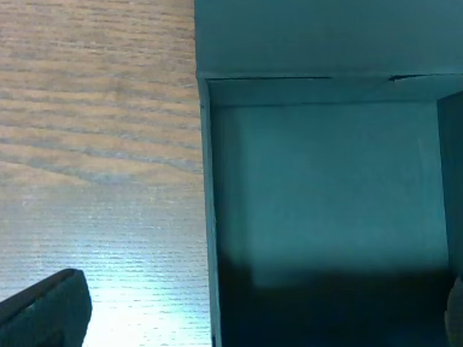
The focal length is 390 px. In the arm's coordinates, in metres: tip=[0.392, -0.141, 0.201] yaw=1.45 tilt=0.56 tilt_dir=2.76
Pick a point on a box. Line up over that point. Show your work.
Box: at (350, 62)
Spot straight below the gripper: (219, 219)
Gap right in the picture ≈ 0.074 m
Gap up in the picture ≈ 0.103 m
Picture right, in the arm's axes = (cos(yaw), sin(yaw)) = (cos(1.45), sin(1.45)) = (0.121, 0.993)
Picture up, in the arm's axes = (-sin(yaw), cos(yaw)) = (-0.993, 0.121)
Move = gap right · picture right + gap up · picture up = 0.074 · (0.121, 0.993) + 0.103 · (-0.993, 0.121) = (-0.093, 0.086) m
Goal = tip + move = (0.392, -0.141) + (-0.093, 0.086) = (0.299, -0.055) m
Length of the move = √((-0.093)² + 0.086²) = 0.127 m
Lined up before moving (within 0.02 m)? 0.127 ≥ 0.02, so no
